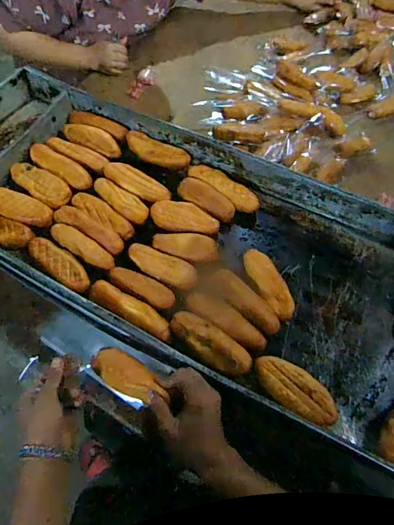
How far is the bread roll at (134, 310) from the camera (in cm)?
54.3
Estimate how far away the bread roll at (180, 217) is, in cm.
64.5
